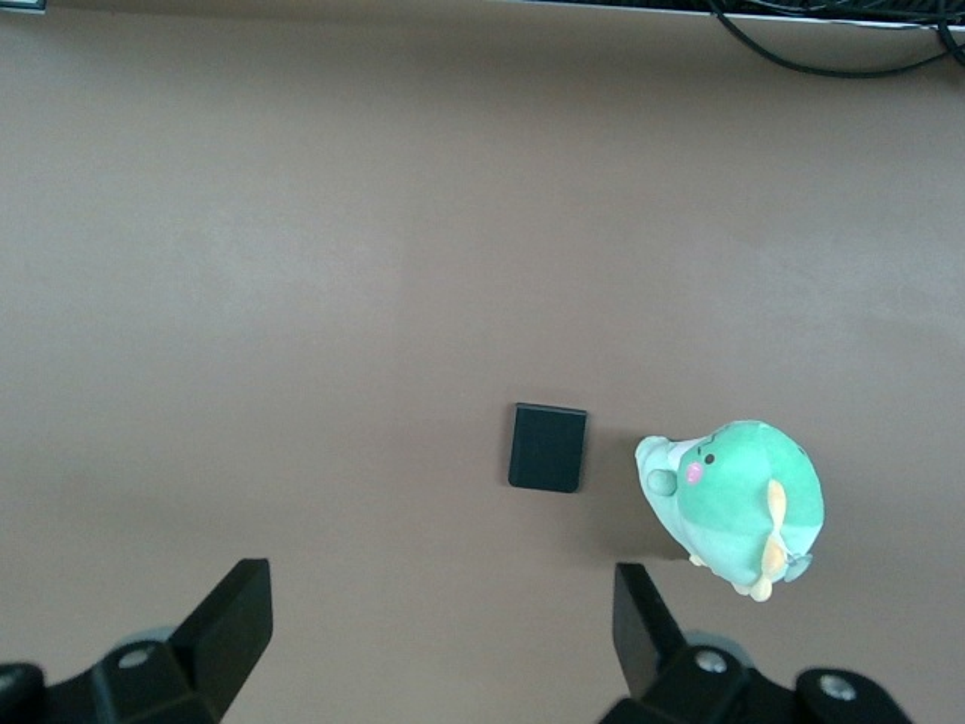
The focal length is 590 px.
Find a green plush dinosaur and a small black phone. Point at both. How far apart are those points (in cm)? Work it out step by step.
Green plush dinosaur: pixel (739, 507), depth ≈ 41.8 cm
Small black phone: pixel (546, 447), depth ≈ 59.5 cm
Difference across the image ≈ 12.2 cm
Depth difference = 59.5 - 41.8 = 17.7 cm
Distance = √(difference across the image² + depth difference²) = √(12.2² + 17.7²) = 21.5 cm
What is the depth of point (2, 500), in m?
0.623
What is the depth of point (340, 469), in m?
0.608
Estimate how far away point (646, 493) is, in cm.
56.0
